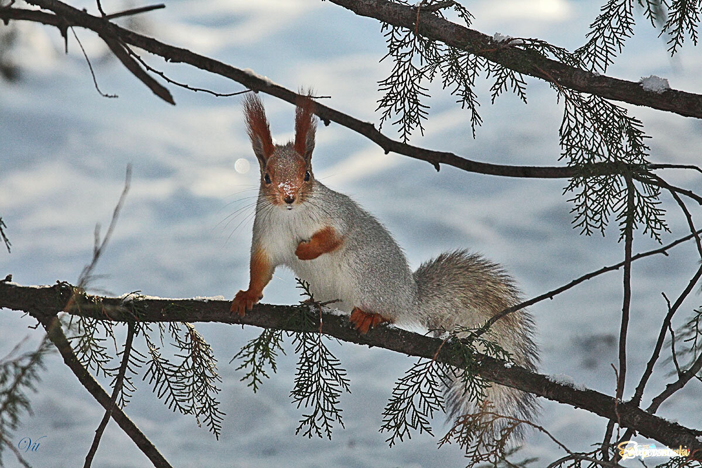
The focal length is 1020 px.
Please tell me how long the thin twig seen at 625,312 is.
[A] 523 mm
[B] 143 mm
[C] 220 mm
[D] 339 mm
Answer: C
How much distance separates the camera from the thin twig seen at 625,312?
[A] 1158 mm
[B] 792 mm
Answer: B
